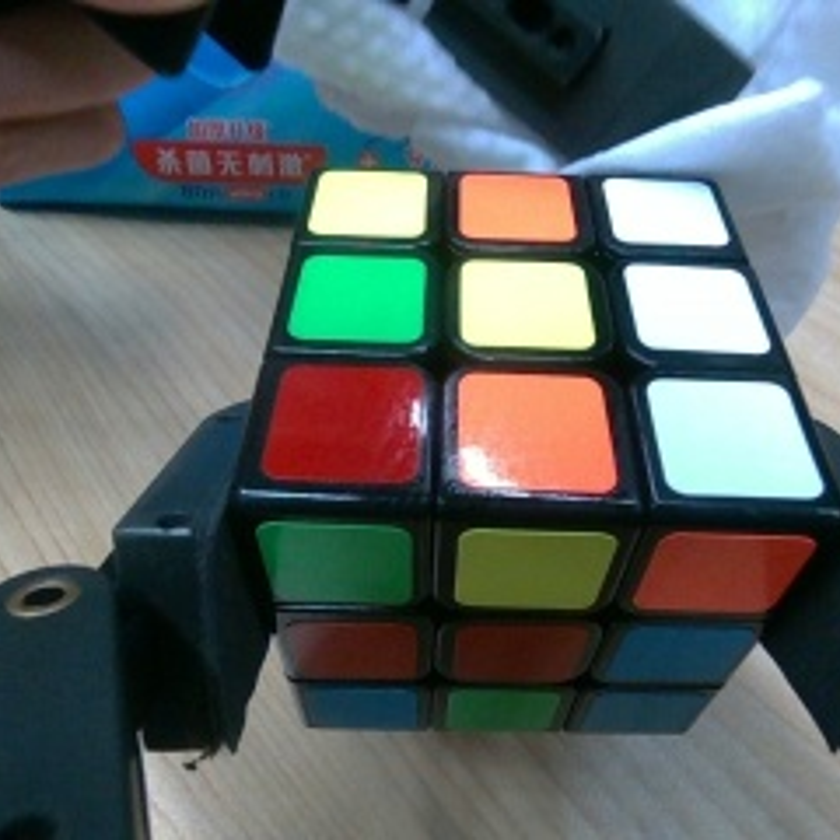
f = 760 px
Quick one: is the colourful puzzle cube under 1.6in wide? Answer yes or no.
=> no
